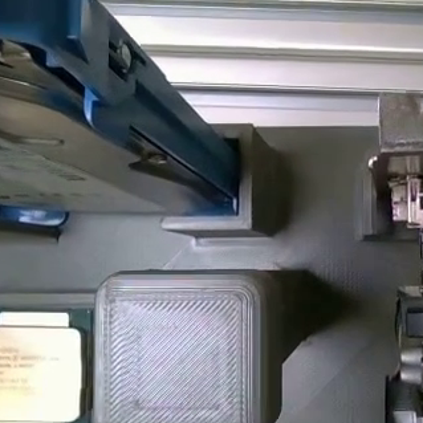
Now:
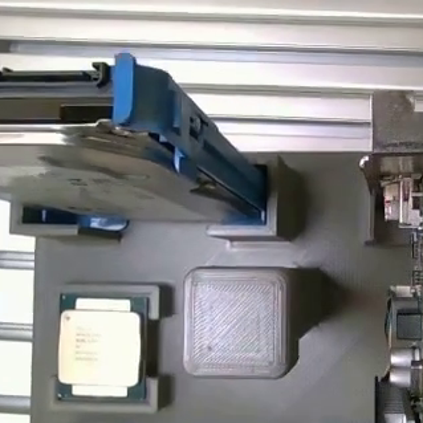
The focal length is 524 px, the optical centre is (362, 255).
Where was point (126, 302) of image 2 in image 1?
[64, 316]
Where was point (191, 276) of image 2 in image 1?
[103, 285]
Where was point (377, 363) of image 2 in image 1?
[371, 384]
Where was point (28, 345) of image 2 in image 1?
out of view
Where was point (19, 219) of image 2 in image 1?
out of view
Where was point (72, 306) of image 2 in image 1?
out of view
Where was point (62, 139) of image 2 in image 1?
out of view
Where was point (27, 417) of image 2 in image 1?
out of view
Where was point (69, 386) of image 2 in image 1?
out of view
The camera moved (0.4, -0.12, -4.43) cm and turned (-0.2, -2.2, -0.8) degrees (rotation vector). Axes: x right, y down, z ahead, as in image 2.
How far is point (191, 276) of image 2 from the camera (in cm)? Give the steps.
In image 1: (103, 285)
Lens distortion: small
Corrected for the turn = (103, 285) rotated by (0.2, 2.2, 0.8) degrees = (127, 279)
Shift in x = 127 - 191 = -64 px
Pixels from centre = 127 - 362 = -235 px
Depth = (focal length × move right - pixels from centre × move ahead) / shift = (524 × 0.4 - (-235) × (-4.43)) / (-64) = (209.6 - 1041.05) / (-64) = -831.45 / (-64) = 13.0 cm
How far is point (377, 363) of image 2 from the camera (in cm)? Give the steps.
In image 1: (371, 384)
Lens distortion: small
Corrected for the turn = (371, 384) rotated by (0.2, 2.2, 0.8) degrees = (389, 382)
Shift in y = 382 - 363 = 19 px
Pixels from centre = 382 - 255 = 127 px
Depth = (focal length × move down - pixels from centre × move ahead) / shift = (524 × (-0.12) - 127 × (-4.43)) / 19 = (-62.88 - (-562.61)) / 19 = 499.73 / 19 = 26.3 cm
